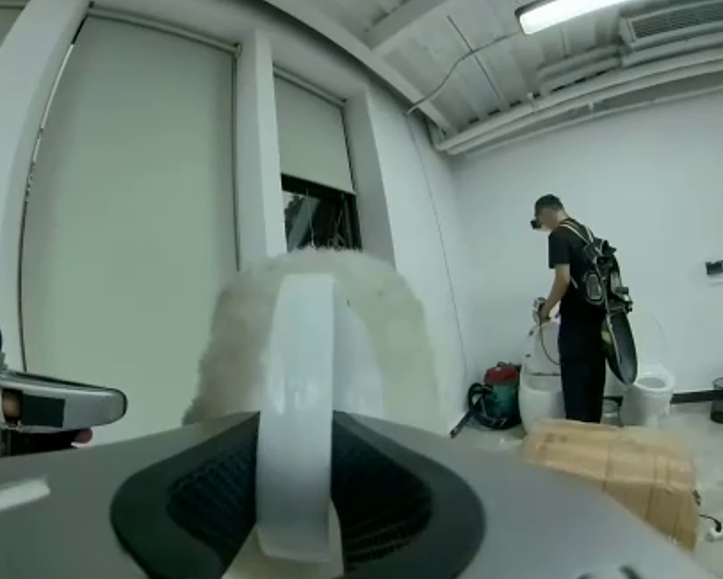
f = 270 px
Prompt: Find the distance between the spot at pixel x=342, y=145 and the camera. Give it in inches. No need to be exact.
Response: 68 in.

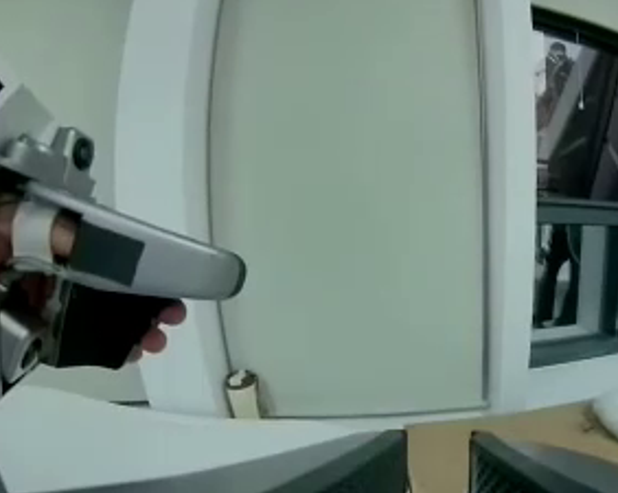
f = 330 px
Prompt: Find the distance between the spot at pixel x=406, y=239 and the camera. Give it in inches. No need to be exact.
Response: 38 in.

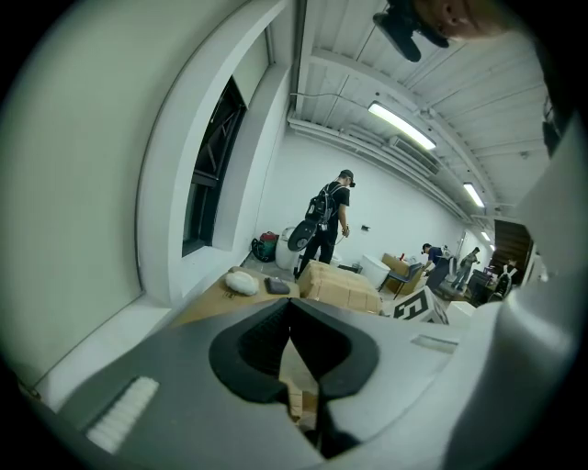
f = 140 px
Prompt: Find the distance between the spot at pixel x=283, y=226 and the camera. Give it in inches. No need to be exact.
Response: 112 in.

